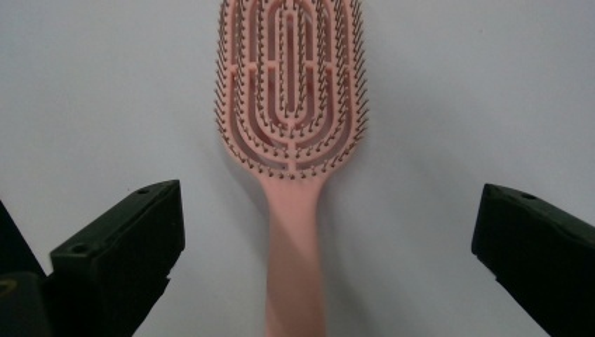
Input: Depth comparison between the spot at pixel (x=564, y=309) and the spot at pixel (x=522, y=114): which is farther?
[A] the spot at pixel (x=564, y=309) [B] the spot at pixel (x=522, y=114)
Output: [B] the spot at pixel (x=522, y=114)
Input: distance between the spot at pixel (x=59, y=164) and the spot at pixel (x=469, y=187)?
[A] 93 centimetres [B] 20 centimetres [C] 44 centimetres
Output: [B] 20 centimetres
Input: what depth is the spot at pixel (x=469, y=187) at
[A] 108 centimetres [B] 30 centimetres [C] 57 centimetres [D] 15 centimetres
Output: [D] 15 centimetres
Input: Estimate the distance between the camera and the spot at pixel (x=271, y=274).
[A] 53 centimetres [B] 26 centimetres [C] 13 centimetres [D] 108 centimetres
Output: [C] 13 centimetres
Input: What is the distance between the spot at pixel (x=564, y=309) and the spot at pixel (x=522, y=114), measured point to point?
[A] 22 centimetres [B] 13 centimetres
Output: [B] 13 centimetres
